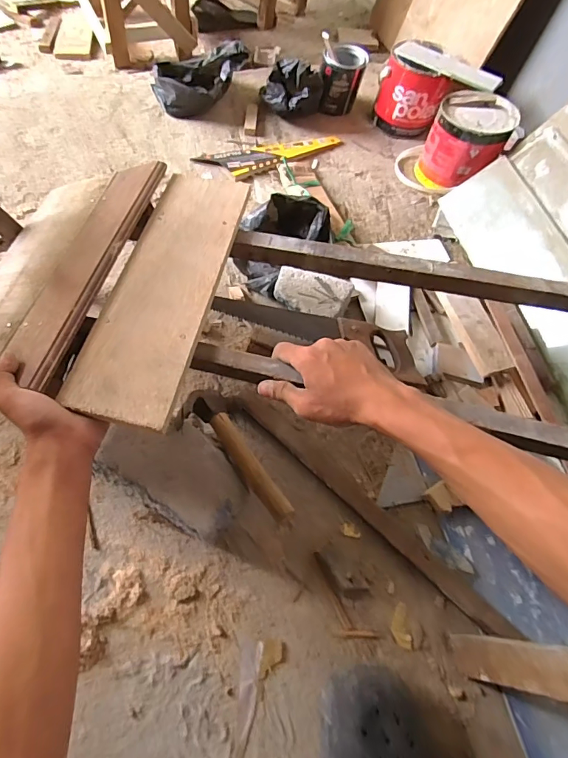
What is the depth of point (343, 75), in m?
1.04
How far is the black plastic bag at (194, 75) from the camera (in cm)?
106.3
